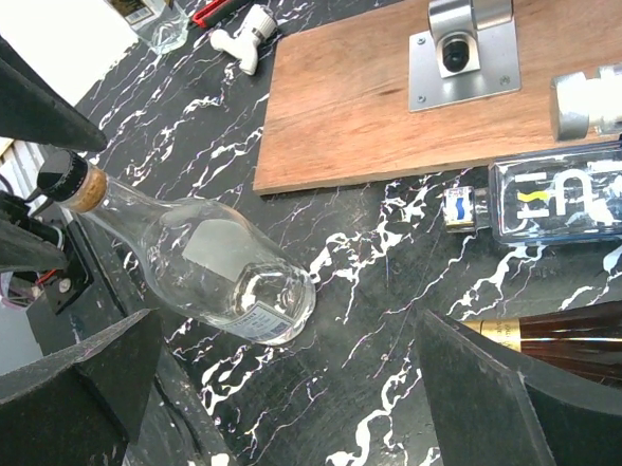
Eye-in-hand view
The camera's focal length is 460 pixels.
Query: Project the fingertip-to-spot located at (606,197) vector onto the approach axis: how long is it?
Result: 12.8 cm
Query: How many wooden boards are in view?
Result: There is one wooden board.
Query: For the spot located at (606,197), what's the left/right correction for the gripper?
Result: Right by 19.9 cm
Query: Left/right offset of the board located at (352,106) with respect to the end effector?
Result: Right by 6.9 cm
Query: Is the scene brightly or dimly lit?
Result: Brightly lit.
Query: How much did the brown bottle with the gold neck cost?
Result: I can't tell what the brown bottle cost from a photo.
